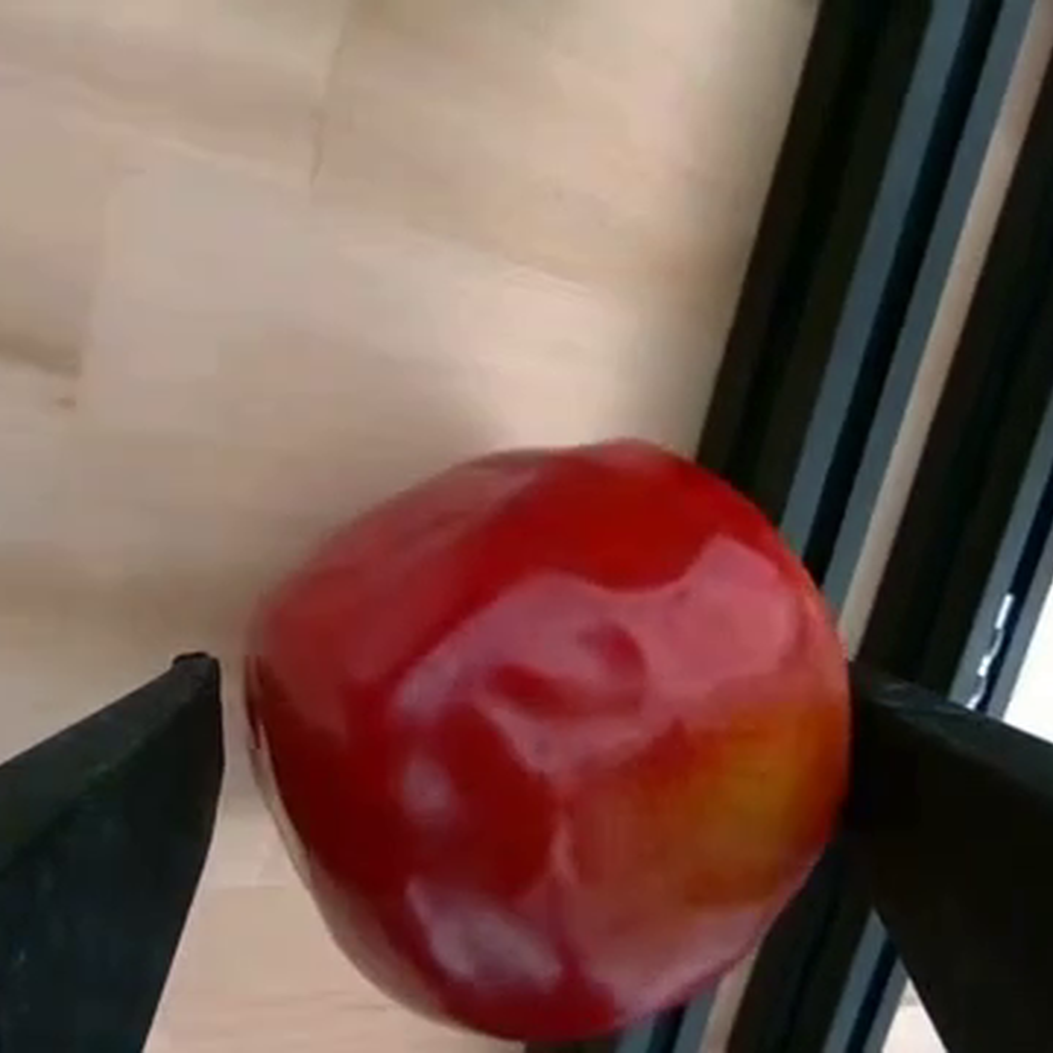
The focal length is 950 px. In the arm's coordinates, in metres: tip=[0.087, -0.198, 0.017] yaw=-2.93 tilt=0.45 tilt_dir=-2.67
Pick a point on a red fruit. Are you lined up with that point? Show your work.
Red fruit: at (551, 671)
Spot straight below the gripper: (535, 692)
Error right in the image: about -0.013 m
Error up in the image: about 0.013 m
Image right, in the arm's axes = (cos(yaw), sin(yaw)) = (cos(-2.93), sin(-2.93)) = (-0.978, -0.210)
Image up, in the arm's axes = (-sin(yaw), cos(yaw)) = (0.210, -0.978)
Move = error right * image right + error up * image up = -0.013 * (-0.978, -0.210) + 0.013 * (0.210, -0.978) = (0.015, -0.010) m
New position = tip + move = (0.087, -0.198) + (0.015, -0.010) = (0.102, -0.208) m
Length of the move = sqrt(0.015^2 + (-0.010)^2) = 0.018 m
Lined up (within 0.02 m)? 0.018 < 0.02, so yes
